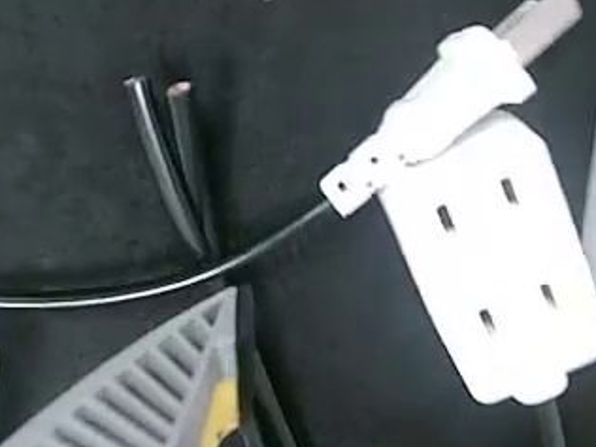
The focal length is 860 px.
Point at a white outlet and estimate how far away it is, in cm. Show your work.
Position in the image: (481, 217)
Edges: (421, 297), (576, 233)
Apparent size = √((576 − 421)² + (297 − 233)²) = 168 px
True size ≈ 2.9 cm
Depth = focal length × true size / apparent size = 860 × 2.9 / 168 = 14.8 cm
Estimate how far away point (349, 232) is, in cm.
16.7
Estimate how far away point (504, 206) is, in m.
0.147
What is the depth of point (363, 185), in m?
0.147
